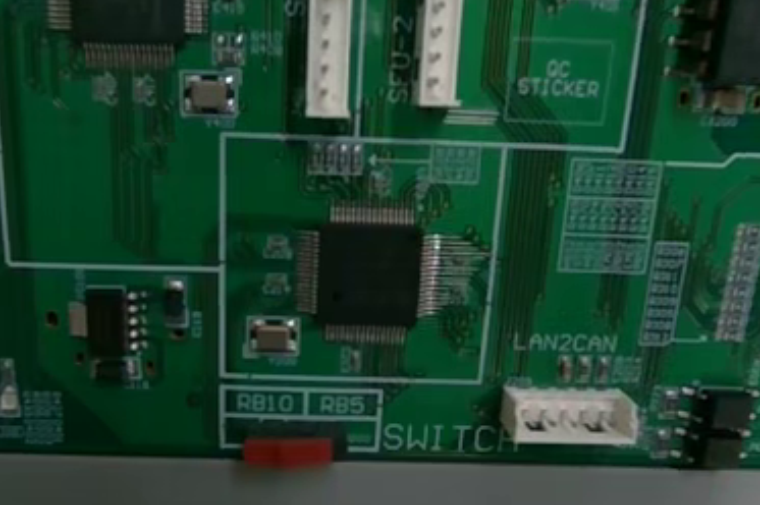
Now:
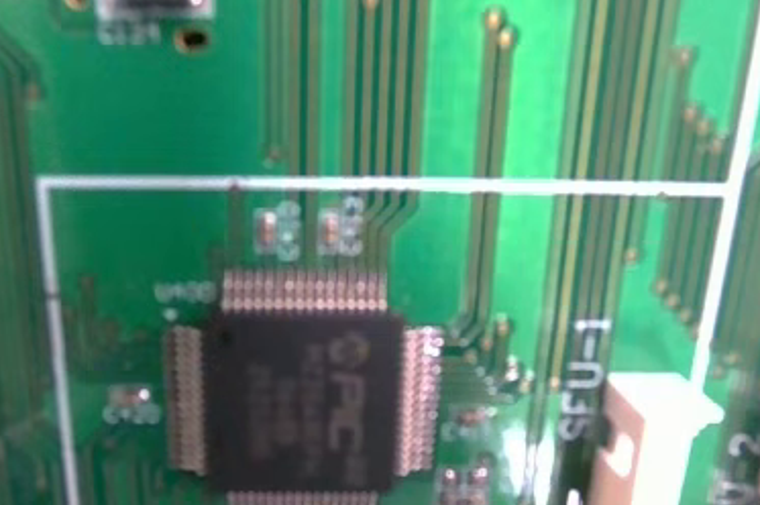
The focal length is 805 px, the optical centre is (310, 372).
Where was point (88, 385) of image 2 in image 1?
out of view
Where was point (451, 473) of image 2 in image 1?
[220, 37]
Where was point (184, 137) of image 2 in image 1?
out of view
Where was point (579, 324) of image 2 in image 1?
out of view
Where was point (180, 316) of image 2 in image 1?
out of view
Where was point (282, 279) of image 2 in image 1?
out of view
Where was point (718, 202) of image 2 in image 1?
out of view
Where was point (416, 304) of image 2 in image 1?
out of view
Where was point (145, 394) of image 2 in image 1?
out of view
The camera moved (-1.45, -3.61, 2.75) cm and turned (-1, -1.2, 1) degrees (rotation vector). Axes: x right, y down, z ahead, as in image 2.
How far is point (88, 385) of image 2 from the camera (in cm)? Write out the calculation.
Match in image 1: out of view, so can't triangulate
Depth by eye: about 4.0 cm
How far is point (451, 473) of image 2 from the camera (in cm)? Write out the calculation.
Match in image 1: (220, 37)
Lens distortion: small
Corrected for the turn = (220, 37) rotated by (1, 1.2, -1) degrees = (230, 23)
Disparity in y = 23 - 473 = -450 px
Pixels from centre = 23 - 372 = -349 px
Depth = (focal length * move down - pixels from centre * move ahead) / disparity = (805 * (-3.61) - (-349) * 2.75) / (-450) = (-2906.05 - (-959.75)) / (-450) = -1946.3 / (-450) = 4.3 cm
